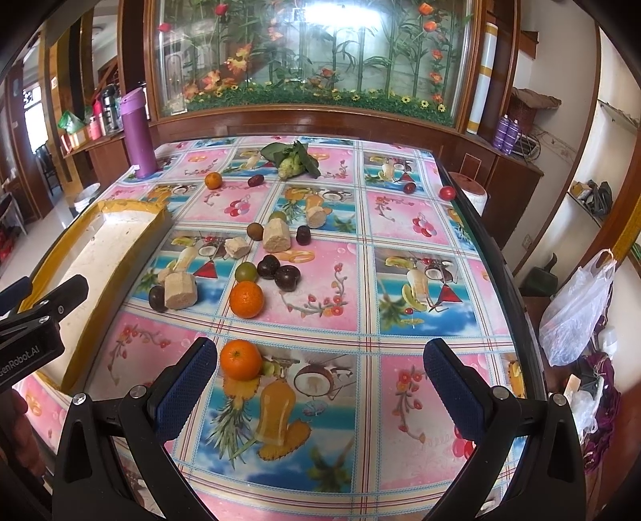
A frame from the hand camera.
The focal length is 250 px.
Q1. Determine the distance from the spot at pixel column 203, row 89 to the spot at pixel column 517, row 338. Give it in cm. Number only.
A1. 160.7

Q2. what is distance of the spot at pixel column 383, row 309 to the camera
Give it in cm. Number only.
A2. 25.0

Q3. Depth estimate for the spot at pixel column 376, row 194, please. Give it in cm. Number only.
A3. 41.0

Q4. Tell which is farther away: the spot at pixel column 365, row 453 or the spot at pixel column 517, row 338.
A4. spot at pixel column 517, row 338

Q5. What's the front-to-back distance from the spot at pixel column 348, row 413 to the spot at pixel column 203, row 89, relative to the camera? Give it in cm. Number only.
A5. 82.6

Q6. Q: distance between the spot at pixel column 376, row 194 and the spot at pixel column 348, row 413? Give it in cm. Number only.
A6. 34.9

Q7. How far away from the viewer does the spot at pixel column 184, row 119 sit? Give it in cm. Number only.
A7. 107.1

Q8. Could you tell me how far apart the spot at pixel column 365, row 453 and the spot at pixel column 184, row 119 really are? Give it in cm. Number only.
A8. 158.3

